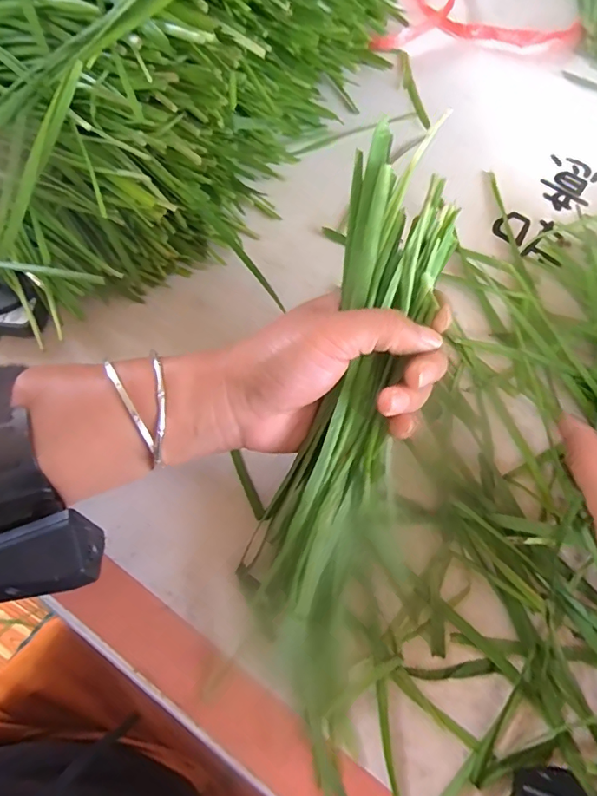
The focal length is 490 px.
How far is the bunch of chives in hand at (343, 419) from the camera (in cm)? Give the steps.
Edges: (435, 127), (291, 628)
Real size ≈ 26.3 cm
Apparent size = √((435 - 291)² + (628 - 127)²) = 521 px
Depth = focal length · real size / apparent size = 490 · 26.3 / 521 = 24.7 cm
